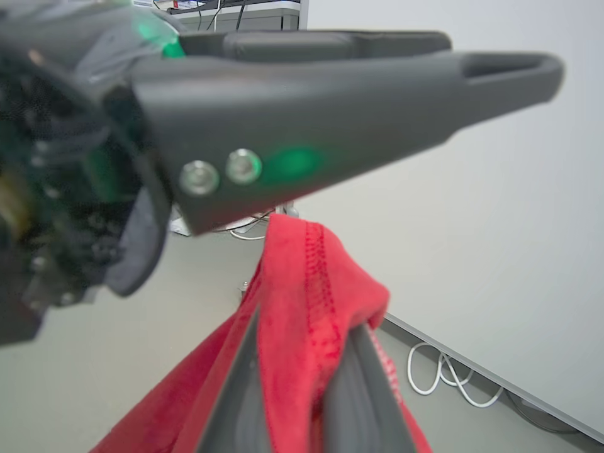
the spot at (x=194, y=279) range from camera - 39 in
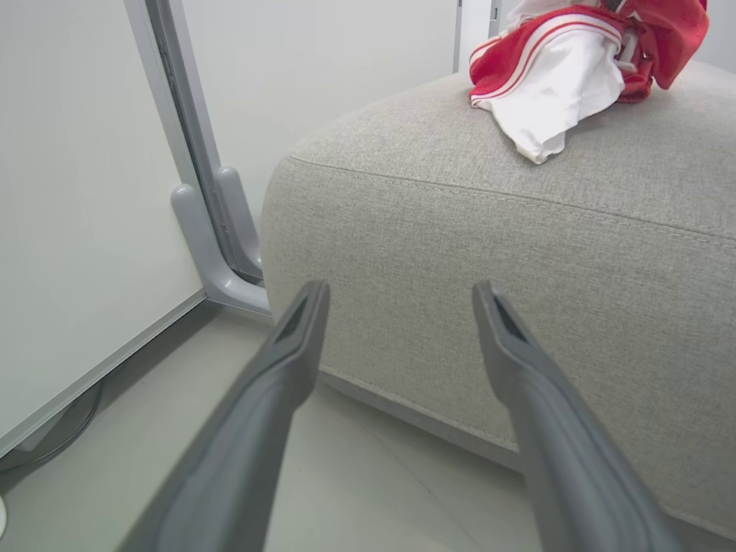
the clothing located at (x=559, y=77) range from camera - 10 in
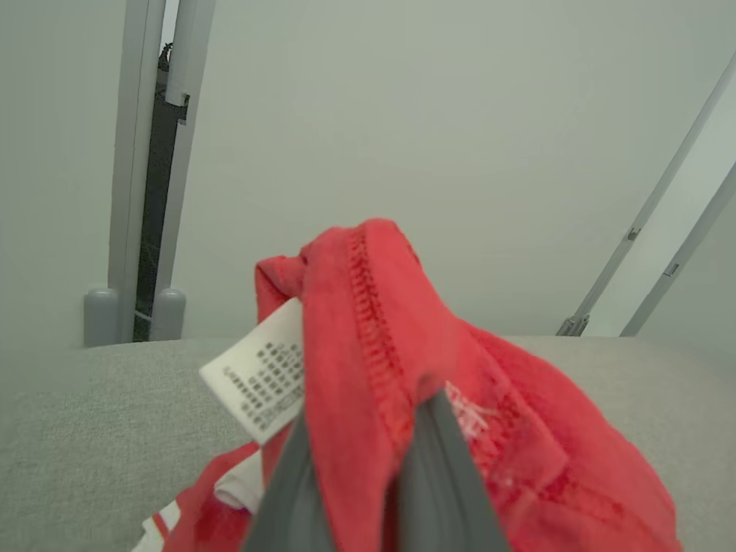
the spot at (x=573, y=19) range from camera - 22 in
